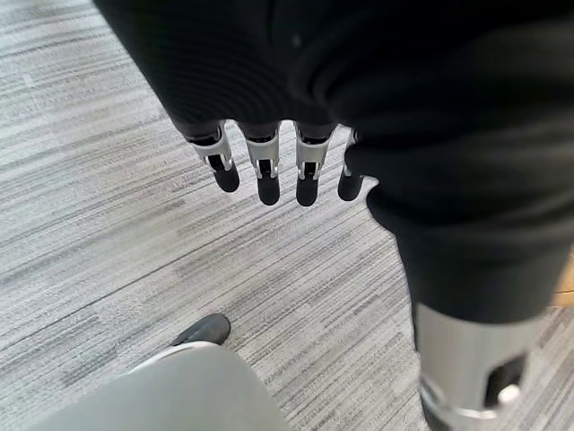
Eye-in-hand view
Of pixel column 24, row 62 and pixel column 4, row 312, the one farther from the camera is pixel column 24, row 62.
The photo places pixel column 178, row 296 at a depth of 21.1 inches.
Measured from the camera, pixel column 320, row 205 is 25.0 inches away.
The Euclidean distance from pixel column 4, row 312 to pixel column 24, row 62 measures 19.6 inches.
A string stretched from pixel column 120, row 98 to pixel column 178, row 296 would measure 17.3 inches.
